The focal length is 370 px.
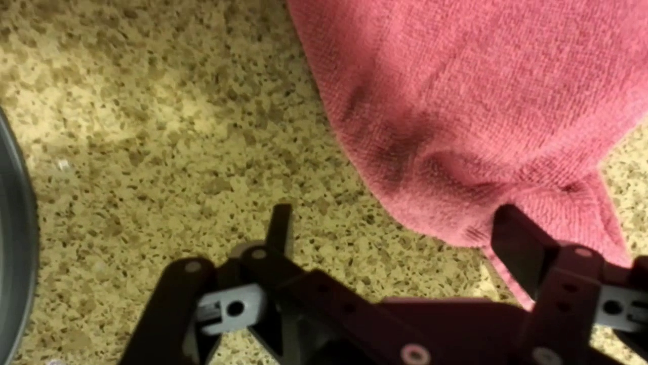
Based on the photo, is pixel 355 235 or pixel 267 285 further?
pixel 355 235

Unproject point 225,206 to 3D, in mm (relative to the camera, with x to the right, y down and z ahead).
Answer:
(-48, 11, 177)

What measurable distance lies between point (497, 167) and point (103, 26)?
0.18m

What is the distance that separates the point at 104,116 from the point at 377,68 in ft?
0.41

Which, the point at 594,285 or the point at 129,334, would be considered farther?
the point at 129,334

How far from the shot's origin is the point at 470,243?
15.2cm

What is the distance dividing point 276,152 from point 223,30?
60 mm

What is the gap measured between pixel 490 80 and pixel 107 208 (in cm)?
18.0

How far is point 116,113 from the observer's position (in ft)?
0.55

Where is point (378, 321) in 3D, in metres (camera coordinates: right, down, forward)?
(0.011, 0.029, 0.078)

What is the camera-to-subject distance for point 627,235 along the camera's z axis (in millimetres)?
200

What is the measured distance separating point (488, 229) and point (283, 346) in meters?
0.09

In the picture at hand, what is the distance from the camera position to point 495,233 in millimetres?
160

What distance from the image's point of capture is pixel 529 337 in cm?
7.3

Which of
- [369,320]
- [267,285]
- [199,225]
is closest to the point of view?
[369,320]

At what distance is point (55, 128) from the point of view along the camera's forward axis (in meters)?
0.17

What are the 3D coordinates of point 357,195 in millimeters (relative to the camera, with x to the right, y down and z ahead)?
(15, 6, 183)

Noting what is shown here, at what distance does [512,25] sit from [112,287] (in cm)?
22.1

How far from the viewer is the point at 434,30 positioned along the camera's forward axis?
0.16m

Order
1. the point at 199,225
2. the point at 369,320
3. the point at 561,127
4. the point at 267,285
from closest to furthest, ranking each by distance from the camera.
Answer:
1. the point at 369,320
2. the point at 267,285
3. the point at 561,127
4. the point at 199,225

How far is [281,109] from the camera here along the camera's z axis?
0.573ft

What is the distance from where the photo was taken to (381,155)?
15.2 cm

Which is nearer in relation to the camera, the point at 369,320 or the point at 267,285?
the point at 369,320
